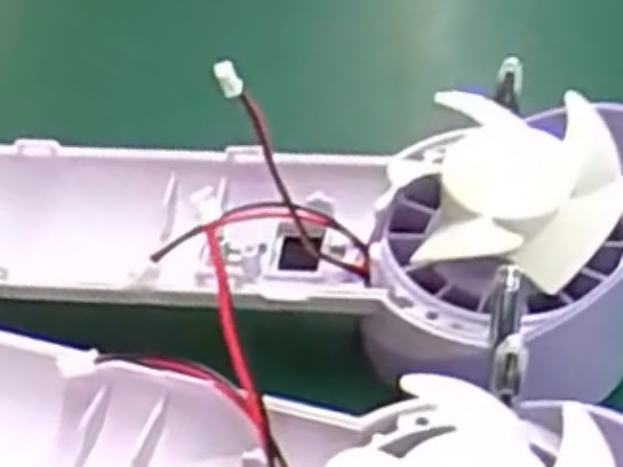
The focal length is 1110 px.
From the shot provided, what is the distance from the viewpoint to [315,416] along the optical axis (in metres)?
0.205

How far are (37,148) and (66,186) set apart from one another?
0.037 feet

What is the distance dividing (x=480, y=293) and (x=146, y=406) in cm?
7.1

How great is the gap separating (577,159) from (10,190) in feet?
0.436

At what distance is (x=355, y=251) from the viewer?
0.246 meters

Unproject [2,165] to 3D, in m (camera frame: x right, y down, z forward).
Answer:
(-0.072, -0.016, 0.263)

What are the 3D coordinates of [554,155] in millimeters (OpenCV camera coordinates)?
(49, -16, 225)

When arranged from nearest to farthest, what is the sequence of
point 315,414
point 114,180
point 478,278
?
point 315,414 → point 478,278 → point 114,180

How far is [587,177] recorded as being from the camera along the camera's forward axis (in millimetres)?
217

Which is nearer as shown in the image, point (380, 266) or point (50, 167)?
point (380, 266)

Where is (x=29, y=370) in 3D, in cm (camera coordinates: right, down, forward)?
(-5.5, 2.7, 21.8)

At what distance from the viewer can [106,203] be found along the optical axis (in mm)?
262

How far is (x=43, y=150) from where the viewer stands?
25.9cm

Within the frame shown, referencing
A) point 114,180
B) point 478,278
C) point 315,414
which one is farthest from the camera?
point 114,180

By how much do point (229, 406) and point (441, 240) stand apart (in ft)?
0.187

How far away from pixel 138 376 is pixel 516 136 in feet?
0.300

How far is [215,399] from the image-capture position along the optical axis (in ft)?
0.681

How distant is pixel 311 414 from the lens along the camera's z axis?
8.05 inches

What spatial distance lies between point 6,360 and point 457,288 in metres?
0.092

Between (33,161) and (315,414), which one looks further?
(33,161)

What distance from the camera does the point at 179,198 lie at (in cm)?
25.5

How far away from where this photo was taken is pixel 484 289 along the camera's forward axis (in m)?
0.228

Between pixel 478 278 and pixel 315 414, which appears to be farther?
pixel 478 278
